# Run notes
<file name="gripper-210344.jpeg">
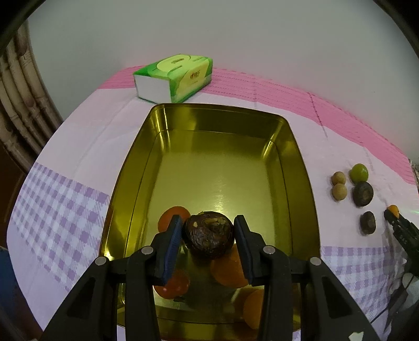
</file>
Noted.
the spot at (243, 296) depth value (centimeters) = 12
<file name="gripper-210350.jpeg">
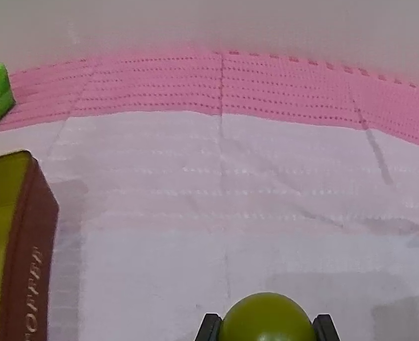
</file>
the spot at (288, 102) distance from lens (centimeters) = 30
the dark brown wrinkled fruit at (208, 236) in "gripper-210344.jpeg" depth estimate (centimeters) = 10
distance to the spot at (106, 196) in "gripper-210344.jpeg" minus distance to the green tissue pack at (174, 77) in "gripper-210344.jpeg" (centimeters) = -5
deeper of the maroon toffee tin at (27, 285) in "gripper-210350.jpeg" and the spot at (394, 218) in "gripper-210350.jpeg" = spot at (394, 218) in "gripper-210350.jpeg"
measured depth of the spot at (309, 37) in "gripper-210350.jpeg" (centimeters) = 36
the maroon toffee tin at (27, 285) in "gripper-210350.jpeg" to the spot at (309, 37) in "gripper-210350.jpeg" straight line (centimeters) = 39
